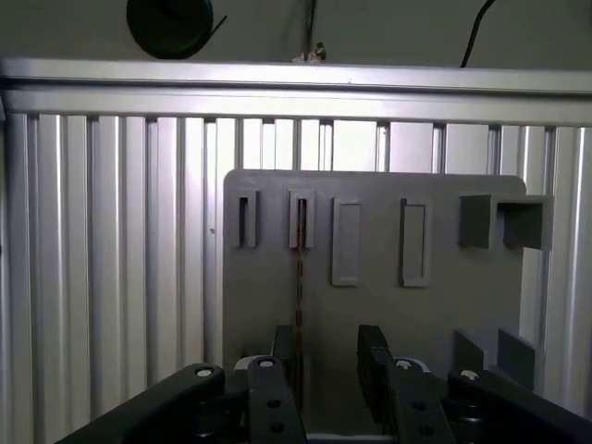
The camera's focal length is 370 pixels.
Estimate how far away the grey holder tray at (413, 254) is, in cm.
25.6
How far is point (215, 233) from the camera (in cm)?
25.2
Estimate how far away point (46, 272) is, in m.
0.25
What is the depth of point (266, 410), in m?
0.09
